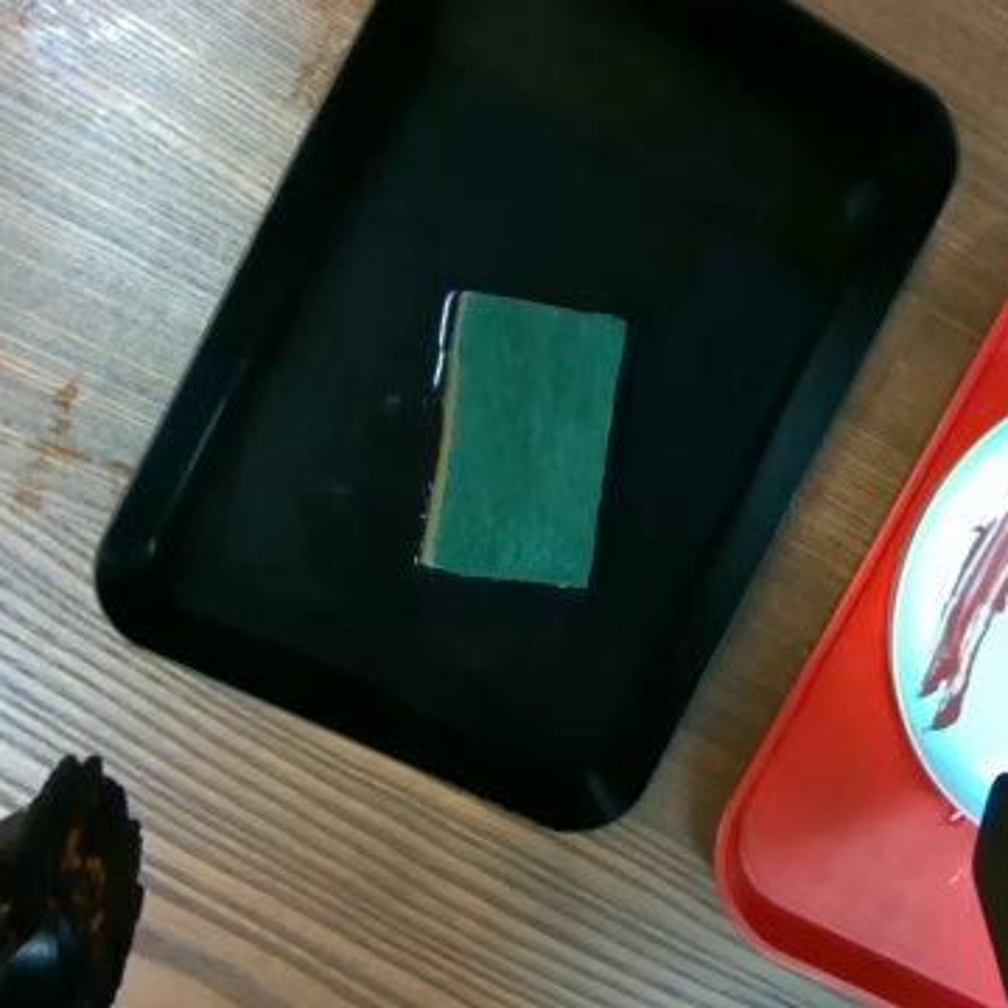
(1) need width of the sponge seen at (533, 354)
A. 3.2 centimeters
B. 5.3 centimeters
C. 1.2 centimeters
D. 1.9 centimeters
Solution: B.
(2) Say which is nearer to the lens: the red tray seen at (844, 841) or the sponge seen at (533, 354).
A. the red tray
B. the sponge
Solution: B.
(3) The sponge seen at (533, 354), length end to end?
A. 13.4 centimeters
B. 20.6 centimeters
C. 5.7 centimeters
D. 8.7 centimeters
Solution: D.
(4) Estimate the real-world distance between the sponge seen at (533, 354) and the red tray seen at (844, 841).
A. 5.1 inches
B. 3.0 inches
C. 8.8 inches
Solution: C.
